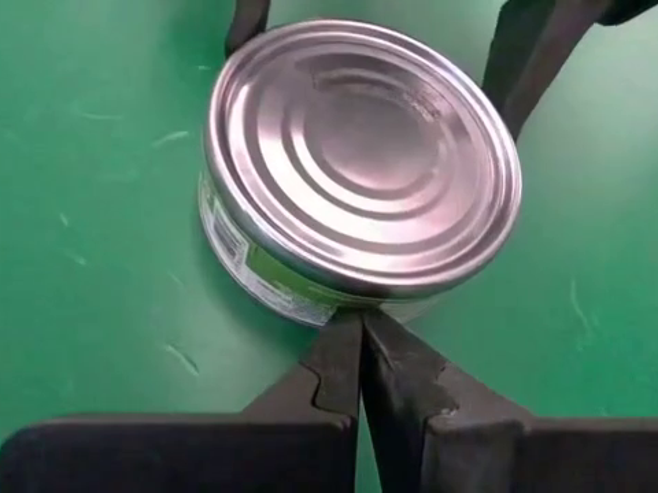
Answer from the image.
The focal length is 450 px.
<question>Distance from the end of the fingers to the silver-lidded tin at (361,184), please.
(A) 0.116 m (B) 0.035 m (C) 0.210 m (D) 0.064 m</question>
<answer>B</answer>
